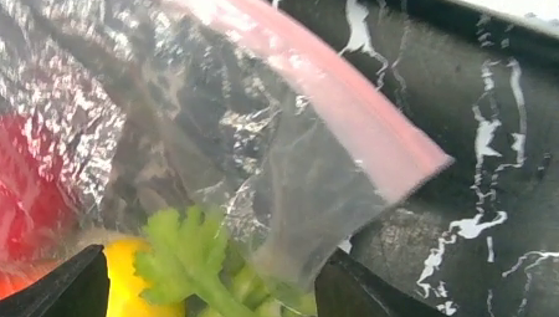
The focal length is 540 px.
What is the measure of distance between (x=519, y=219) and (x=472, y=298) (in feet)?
0.135

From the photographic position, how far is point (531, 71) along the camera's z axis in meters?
0.230

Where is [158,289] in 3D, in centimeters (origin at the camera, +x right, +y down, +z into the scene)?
(-4.6, 4.9, 19.6)

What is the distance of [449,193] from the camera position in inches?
9.68

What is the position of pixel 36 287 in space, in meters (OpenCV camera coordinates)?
(-0.051, 0.027, 0.106)

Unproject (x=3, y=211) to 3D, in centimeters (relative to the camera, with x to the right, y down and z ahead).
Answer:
(-12.6, 2.4, 23.1)

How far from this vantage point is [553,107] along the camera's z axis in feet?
0.750

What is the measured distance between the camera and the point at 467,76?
0.238 m

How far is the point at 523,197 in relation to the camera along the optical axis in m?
0.236

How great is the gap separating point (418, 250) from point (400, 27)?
10.0cm

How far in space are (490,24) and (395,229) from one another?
9.6 cm

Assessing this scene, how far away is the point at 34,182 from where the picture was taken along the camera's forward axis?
0.225 metres

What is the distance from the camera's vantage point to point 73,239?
8.98 inches

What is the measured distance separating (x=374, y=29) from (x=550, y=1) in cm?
10.4

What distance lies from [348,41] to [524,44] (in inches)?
2.78

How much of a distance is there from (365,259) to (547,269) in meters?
0.075

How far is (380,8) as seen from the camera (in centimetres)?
24.5

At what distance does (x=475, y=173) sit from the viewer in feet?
0.792
